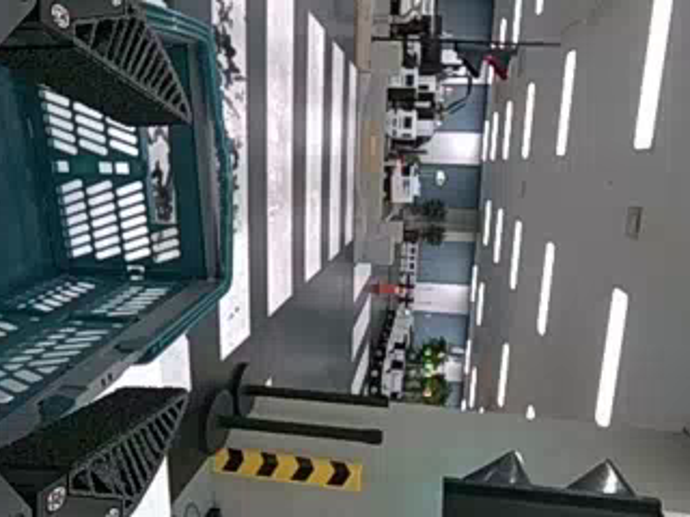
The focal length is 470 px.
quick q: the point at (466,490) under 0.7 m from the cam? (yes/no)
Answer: No.
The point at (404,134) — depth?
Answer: 8.77 m.
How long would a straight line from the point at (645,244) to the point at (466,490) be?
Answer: 2.77 m.
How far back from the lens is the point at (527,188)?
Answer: 7.73 m.
